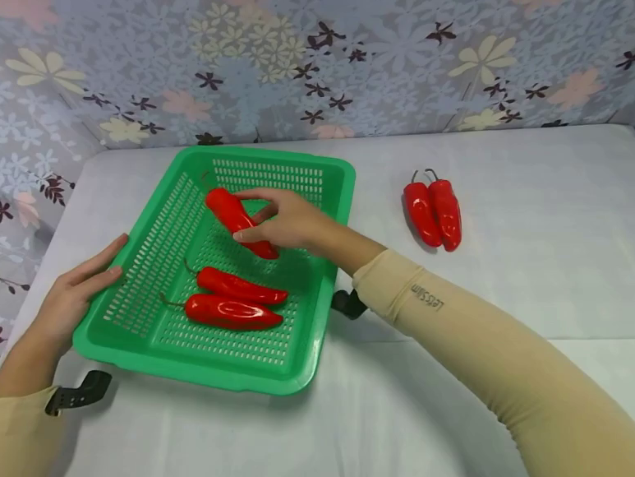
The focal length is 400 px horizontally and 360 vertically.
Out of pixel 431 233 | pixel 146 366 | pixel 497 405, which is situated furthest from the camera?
pixel 431 233

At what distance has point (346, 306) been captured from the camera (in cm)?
43.6

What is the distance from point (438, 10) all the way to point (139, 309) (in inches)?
21.75

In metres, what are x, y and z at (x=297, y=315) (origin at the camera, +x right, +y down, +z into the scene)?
(-0.027, 0.115, 0.538)

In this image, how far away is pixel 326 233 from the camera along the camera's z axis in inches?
15.93

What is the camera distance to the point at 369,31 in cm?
49.7

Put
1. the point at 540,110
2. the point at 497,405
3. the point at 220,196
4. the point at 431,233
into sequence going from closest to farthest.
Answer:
1. the point at 497,405
2. the point at 220,196
3. the point at 431,233
4. the point at 540,110

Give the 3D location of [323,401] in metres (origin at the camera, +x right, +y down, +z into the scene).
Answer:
(0.007, 0.214, 0.482)

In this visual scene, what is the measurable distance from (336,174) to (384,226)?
5.26 inches

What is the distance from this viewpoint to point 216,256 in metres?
0.59

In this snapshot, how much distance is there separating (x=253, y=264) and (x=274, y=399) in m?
0.20

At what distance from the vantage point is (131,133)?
2.302 feet

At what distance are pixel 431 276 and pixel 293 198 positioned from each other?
0.607ft

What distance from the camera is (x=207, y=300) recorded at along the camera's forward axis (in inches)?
20.09

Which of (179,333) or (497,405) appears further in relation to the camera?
(179,333)

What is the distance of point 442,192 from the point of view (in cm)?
61.8

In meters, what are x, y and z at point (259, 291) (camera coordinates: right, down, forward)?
(-0.076, 0.076, 0.522)

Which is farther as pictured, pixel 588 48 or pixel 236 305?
pixel 588 48

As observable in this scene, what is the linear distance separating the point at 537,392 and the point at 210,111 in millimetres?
596

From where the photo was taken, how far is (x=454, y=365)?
33.6cm

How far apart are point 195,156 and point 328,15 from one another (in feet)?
0.91

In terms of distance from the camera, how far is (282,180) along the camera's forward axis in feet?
2.08

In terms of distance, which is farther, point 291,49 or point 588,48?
point 588,48
